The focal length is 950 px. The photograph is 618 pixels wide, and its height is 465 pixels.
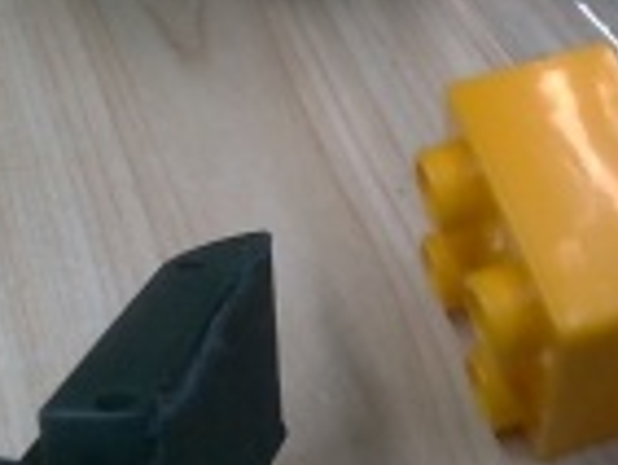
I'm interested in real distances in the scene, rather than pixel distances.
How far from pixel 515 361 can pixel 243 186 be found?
5.2 cm

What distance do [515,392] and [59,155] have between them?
7.3 cm

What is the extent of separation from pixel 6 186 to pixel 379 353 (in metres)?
0.057

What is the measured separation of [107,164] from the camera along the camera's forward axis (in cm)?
13.6

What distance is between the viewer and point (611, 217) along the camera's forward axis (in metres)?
0.086

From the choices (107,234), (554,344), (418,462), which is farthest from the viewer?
(107,234)

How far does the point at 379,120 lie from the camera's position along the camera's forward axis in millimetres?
135

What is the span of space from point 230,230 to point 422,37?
43 millimetres

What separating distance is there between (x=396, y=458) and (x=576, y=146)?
0.042 metres

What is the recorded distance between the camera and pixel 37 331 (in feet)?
0.404

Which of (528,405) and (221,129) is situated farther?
(221,129)

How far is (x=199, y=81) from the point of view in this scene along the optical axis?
5.64 inches

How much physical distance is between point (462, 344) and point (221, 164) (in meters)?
0.042

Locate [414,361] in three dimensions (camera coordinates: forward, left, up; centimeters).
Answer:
(11.5, -1.3, -1.6)

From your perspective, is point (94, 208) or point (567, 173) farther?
point (94, 208)

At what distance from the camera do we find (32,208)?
0.134 m

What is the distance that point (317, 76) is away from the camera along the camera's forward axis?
14.1 centimetres

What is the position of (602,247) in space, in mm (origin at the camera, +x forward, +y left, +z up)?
(84, -27, -1)

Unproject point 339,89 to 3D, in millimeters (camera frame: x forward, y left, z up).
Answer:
(139, -5, 21)

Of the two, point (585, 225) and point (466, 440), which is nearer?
point (585, 225)

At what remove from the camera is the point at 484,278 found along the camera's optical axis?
0.300 feet

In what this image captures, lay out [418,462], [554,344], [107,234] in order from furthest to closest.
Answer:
[107,234] > [418,462] > [554,344]

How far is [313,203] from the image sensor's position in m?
0.129
